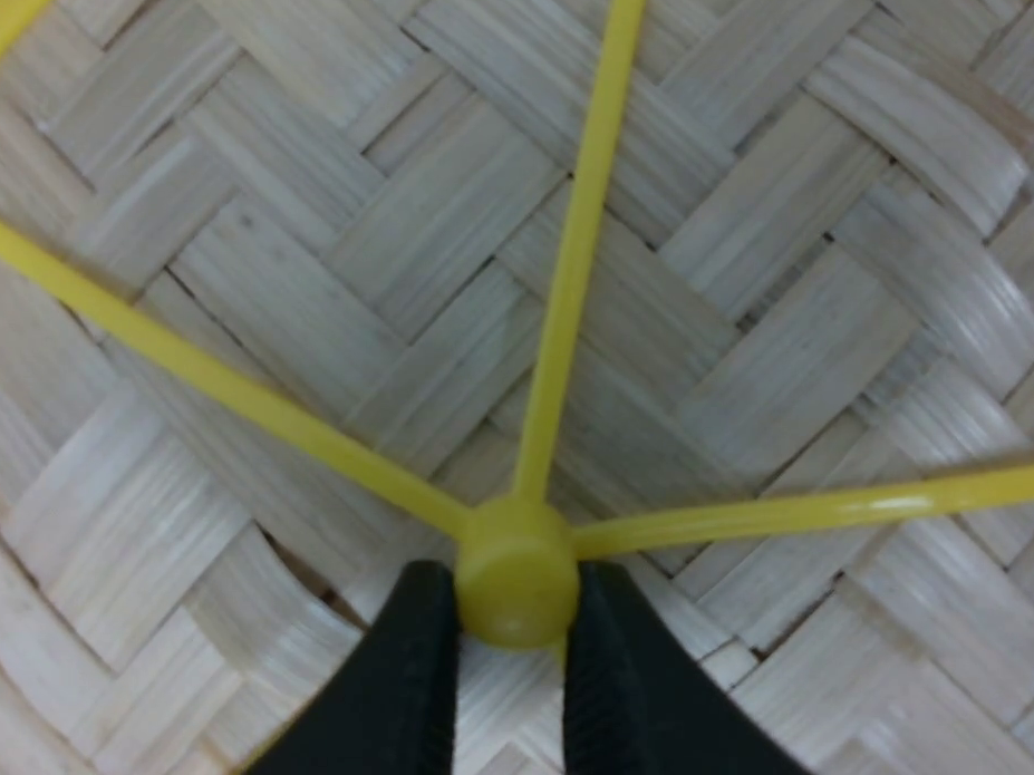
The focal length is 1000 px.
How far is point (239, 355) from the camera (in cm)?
12.1
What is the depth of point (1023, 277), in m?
0.114
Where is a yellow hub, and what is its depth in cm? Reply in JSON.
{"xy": [519, 583], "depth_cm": 10.3}
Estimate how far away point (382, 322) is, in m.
0.122
